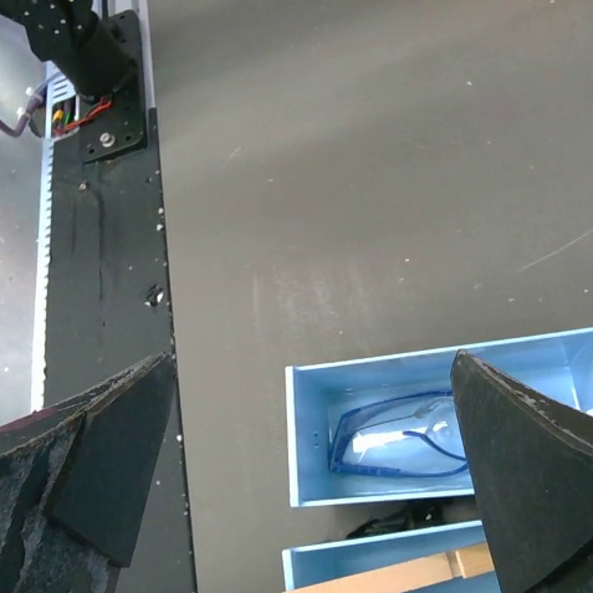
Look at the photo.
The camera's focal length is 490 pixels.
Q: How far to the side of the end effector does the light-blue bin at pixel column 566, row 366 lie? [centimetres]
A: 15.3 to the right
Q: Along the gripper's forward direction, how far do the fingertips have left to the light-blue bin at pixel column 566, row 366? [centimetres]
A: 8.1
